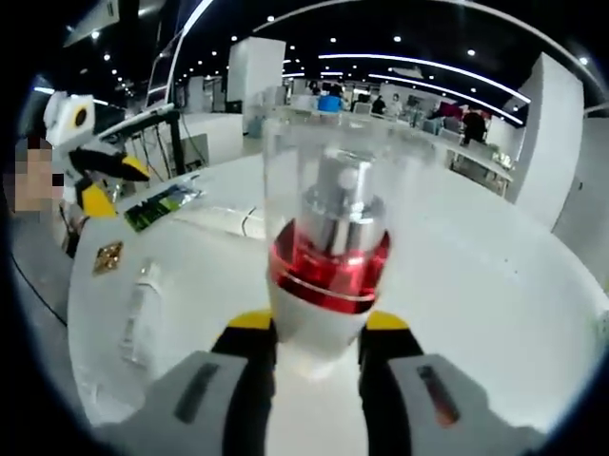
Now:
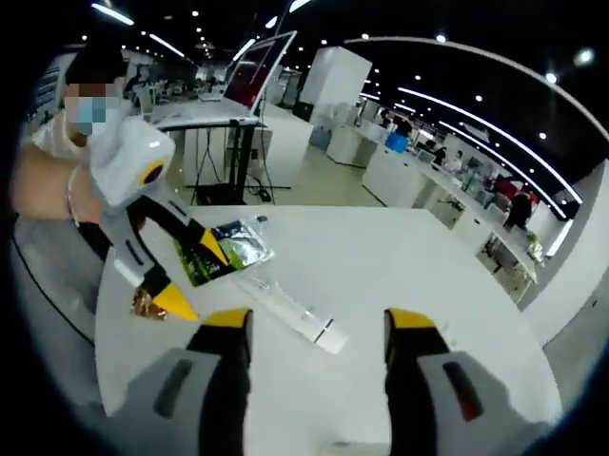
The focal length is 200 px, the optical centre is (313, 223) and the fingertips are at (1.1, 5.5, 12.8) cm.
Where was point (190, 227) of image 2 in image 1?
[116, 156]
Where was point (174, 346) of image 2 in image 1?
[123, 283]
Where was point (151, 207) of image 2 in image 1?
[88, 155]
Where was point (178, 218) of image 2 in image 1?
[106, 153]
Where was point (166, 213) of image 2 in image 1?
[98, 154]
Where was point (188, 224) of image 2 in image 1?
[114, 154]
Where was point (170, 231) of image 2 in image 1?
[105, 170]
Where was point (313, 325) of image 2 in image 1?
[235, 217]
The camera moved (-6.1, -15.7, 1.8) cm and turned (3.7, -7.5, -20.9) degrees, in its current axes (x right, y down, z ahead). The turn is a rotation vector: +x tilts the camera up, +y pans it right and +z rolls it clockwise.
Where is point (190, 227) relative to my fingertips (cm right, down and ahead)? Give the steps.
Match in image 1: (116, 156)
Lens distortion: too large to triangulate
Estimated depth ~ 18.8 cm
Right of the camera ~ -13.3 cm
Down from the camera ~ 0.4 cm
From the fingertips = (right, down, depth) - fingertips = (-13.3, 0.4, 18.8) - (1.1, 5.5, 12.8) = (-14.4, -5.1, 6.0) cm
Would closing now pinch that exact spot? no
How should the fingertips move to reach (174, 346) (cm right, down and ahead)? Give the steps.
Match in image 1: (123, 283)
Lens distortion: too large to triangulate
Estimated depth ~ 16.9 cm
Right of the camera ~ -17.5 cm
Down from the camera ~ 15.4 cm
From the fingertips = (right, down, depth) - fingertips = (-17.5, 15.4, 16.9) - (1.1, 5.5, 12.8) = (-18.6, 9.9, 4.1) cm
Would closing now pinch that exact spot? no
